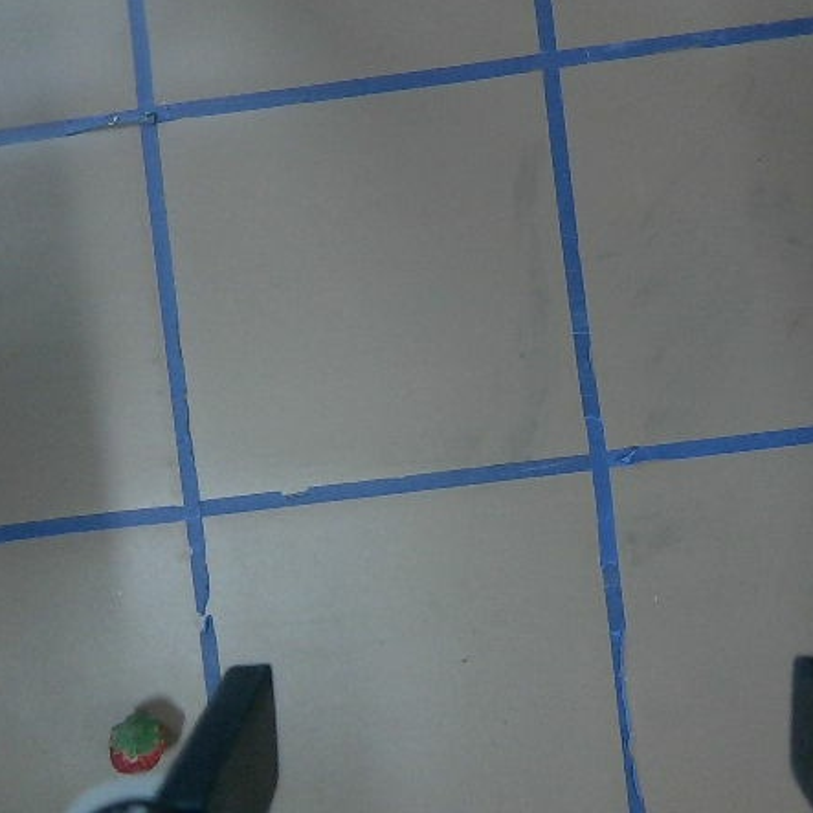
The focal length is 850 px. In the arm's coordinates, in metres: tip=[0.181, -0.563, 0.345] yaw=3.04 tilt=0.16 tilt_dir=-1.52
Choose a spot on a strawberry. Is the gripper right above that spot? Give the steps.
Strawberry: pixel (140, 740)
Going straight down, the gripper lands at: (506, 505)
Error right in the picture ≈ -0.211 m
Error up in the picture ≈ -0.129 m
Picture right, in the arm's axes = (cos(yaw), sin(yaw)) = (cos(3.04), sin(3.04)) = (-0.995, 0.101)
Picture up, in the arm's axes = (-sin(yaw), cos(yaw)) = (-0.101, -0.995)
Move = error right × picture right + error up × picture up = -0.211 × (-0.995, 0.101) + (-0.129) × (-0.101, -0.995) = (0.223, 0.107) m
New position = tip + move = (0.181, -0.563) + (0.223, 0.107) = (0.404, -0.456) m
Distance to move = √(0.223² + 0.107²) = 0.247 m
Lined up (within 0.02 m)? 0.247 ≥ 0.02, so no
